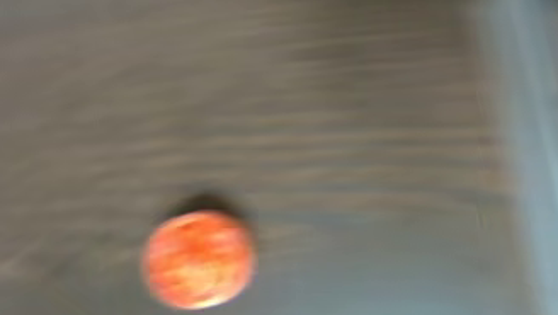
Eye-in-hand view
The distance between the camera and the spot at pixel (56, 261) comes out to 348 mm.
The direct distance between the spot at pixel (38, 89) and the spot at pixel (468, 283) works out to 280 mm.
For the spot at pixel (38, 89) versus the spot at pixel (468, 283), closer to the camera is the spot at pixel (468, 283).
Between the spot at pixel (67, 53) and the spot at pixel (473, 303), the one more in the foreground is the spot at pixel (473, 303).
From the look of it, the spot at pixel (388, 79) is 325 mm from the camera.
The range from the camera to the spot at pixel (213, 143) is 339 mm.
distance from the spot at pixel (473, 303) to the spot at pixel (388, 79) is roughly 141 mm
